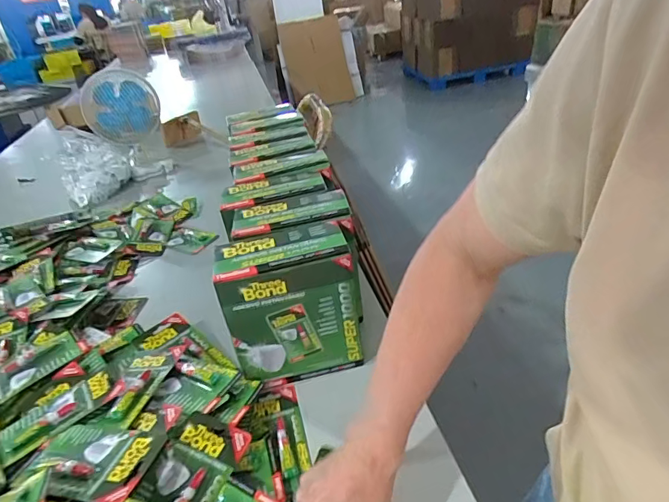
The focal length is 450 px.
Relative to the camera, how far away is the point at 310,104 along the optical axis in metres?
1.510

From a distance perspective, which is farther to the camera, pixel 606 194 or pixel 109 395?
pixel 109 395

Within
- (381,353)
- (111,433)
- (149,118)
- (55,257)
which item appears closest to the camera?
(381,353)

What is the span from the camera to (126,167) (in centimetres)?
133.3

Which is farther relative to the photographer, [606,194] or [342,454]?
[342,454]

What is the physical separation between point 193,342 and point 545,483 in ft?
1.689

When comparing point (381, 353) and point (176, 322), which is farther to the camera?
point (176, 322)

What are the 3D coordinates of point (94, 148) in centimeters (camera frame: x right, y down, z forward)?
(-68.1, -29.0, 128.8)

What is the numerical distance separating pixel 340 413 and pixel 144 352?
1.027ft

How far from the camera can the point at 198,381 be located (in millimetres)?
610

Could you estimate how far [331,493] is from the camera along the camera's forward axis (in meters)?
0.404

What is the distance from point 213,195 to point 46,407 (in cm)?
76.7

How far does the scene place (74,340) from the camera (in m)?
0.698

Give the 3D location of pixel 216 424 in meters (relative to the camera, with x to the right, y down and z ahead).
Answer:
(-0.143, 0.209, 0.549)

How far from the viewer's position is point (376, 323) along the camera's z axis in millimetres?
1226

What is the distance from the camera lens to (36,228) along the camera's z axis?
104.5 centimetres

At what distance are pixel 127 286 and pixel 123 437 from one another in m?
0.446

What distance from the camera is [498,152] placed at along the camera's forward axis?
33.3cm

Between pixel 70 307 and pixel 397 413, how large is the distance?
61.4cm

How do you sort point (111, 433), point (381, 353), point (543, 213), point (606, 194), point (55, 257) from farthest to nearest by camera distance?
point (55, 257) → point (111, 433) → point (381, 353) → point (543, 213) → point (606, 194)

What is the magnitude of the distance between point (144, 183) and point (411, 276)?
3.881 feet

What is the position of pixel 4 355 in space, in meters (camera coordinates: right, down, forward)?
(-0.504, 0.159, 0.692)

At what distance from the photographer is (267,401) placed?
63.1 cm
